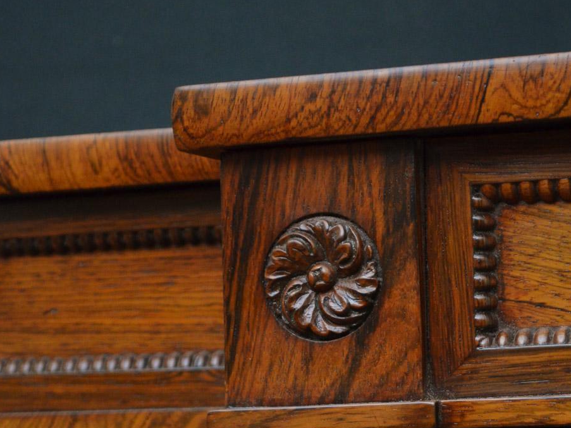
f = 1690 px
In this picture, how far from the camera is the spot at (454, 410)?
667mm

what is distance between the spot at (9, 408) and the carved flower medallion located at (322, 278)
229mm

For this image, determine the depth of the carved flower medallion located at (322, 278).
673mm

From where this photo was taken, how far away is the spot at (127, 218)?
820mm

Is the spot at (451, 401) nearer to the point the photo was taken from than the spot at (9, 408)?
yep

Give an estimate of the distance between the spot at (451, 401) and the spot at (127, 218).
227mm

